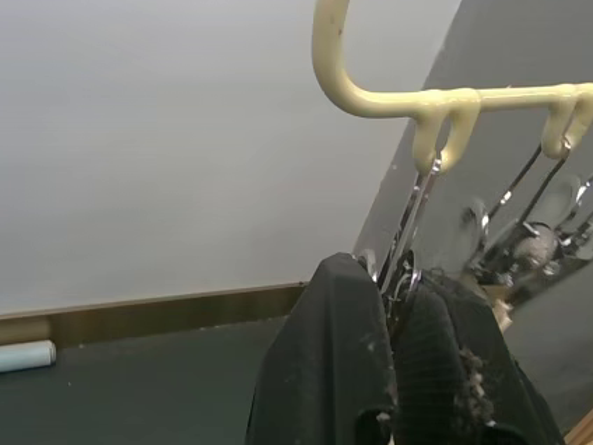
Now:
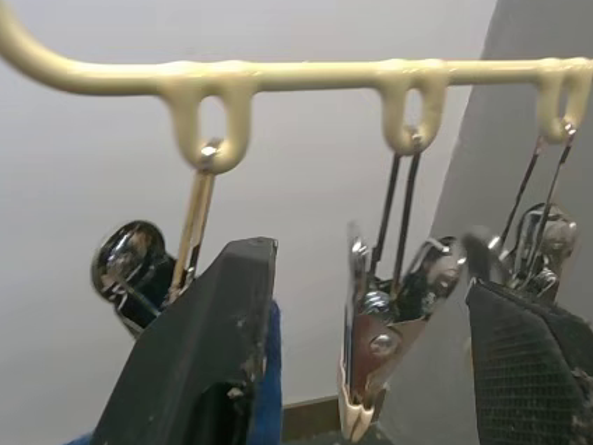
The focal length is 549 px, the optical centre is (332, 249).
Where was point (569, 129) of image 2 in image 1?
moved
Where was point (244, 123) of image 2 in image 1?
moved
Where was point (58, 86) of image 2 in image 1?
moved
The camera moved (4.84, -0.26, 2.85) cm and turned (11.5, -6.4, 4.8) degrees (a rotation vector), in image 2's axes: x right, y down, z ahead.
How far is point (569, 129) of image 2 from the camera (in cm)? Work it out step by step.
Match in image 1: it moved, so can't triangulate
Depth ~ 15.5 cm
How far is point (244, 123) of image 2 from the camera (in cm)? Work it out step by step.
Match in image 1: it moved, so can't triangulate
Depth ~ 11.0 cm
